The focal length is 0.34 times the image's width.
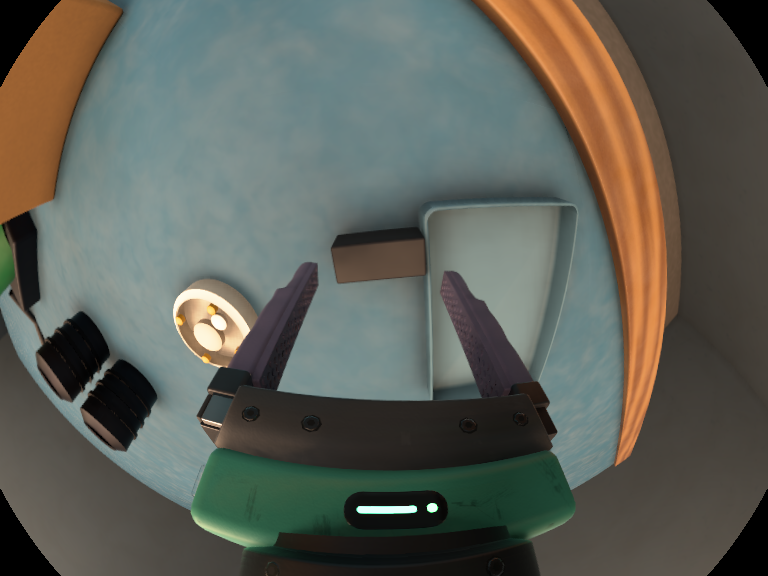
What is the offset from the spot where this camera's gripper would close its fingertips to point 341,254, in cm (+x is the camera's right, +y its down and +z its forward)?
(-2.8, -1.7, 1.5)

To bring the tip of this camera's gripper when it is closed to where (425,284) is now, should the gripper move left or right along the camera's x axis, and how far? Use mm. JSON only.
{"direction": "right", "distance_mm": 37}

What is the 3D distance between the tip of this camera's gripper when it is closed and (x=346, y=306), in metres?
0.085

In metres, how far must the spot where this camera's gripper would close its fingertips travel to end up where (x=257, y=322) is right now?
0.087

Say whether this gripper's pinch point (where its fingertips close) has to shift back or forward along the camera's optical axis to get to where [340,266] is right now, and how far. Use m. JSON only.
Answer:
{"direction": "forward", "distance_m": 0.019}

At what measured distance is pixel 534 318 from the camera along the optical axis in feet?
0.834

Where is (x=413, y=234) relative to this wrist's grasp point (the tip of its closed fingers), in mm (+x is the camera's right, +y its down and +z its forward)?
(24, -33, 20)

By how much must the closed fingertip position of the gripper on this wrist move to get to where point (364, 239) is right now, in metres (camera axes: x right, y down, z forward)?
(-0.012, -0.029, 0.020)

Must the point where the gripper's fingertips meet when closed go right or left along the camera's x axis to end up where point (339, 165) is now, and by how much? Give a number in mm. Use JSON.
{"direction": "left", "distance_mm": 32}

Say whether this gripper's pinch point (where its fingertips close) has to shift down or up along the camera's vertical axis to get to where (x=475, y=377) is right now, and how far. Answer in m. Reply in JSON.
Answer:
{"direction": "down", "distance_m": 0.045}

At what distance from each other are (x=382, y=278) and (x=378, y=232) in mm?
38

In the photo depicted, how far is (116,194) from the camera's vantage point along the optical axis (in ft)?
0.557

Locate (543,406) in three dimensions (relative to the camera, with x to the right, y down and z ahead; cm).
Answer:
(5.4, 4.0, 7.0)

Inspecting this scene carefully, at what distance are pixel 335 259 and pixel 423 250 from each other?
2.49 inches

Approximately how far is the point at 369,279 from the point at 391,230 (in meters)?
0.044

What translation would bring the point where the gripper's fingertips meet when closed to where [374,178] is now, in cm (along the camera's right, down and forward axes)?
(-0.5, -7.8, 2.2)

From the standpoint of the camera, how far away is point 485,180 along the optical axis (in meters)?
0.191

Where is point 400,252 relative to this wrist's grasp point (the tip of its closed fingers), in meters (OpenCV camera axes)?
(0.014, -0.019, 0.016)

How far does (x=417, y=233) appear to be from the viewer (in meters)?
0.190

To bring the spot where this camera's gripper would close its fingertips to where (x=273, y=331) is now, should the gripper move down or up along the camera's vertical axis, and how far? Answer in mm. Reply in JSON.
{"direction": "down", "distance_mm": 24}
